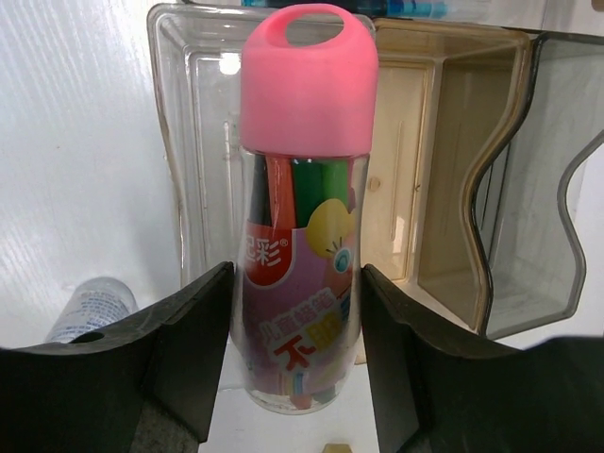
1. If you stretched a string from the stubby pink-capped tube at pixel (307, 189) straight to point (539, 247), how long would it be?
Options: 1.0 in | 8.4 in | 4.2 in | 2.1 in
8.4 in
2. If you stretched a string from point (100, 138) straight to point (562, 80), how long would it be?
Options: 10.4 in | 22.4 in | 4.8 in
10.4 in
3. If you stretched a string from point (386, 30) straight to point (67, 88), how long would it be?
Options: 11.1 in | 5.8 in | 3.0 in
5.8 in
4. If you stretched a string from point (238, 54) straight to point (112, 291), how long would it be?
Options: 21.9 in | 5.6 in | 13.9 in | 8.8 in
5.6 in
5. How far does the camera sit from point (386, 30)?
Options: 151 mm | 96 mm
151 mm
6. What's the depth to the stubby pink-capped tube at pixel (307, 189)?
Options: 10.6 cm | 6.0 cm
10.6 cm
